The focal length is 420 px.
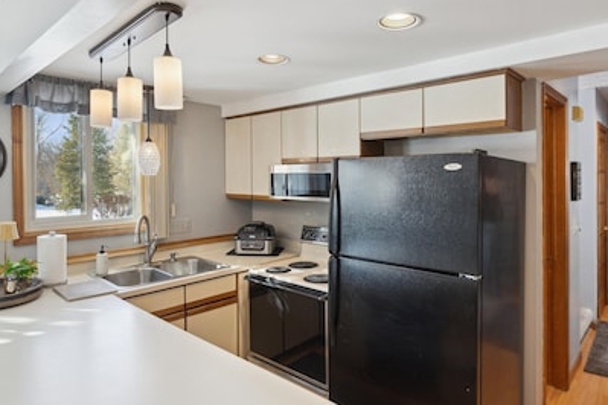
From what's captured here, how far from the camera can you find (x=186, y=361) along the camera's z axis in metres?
1.44

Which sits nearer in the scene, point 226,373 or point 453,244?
point 226,373

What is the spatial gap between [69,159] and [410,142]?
7.75 ft

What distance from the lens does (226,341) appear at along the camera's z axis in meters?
2.93

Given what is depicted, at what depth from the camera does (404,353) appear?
2.11 meters

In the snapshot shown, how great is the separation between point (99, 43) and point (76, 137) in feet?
3.70

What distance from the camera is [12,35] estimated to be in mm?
1616

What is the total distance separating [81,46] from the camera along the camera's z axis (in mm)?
2089

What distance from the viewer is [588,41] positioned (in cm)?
195

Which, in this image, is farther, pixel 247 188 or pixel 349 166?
pixel 247 188

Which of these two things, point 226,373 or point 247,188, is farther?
point 247,188

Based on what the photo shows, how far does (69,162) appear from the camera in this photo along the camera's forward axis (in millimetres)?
2864

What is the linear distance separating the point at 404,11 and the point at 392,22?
13 cm

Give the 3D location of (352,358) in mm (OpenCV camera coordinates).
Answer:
(253, 838, 2316)

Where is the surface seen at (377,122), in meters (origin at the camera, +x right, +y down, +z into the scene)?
(0.45, -0.51, 2.70)

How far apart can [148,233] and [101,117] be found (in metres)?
1.23

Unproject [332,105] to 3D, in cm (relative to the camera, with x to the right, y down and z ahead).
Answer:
(19, -67, 295)

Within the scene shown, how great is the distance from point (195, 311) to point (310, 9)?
195cm

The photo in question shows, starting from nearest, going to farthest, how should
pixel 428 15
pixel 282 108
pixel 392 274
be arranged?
pixel 428 15 → pixel 392 274 → pixel 282 108

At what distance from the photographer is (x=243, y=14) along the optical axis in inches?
67.9

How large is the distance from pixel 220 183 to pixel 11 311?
6.71 feet

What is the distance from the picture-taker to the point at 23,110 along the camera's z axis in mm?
2550

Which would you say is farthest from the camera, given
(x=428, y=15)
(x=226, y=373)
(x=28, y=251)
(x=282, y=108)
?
(x=282, y=108)
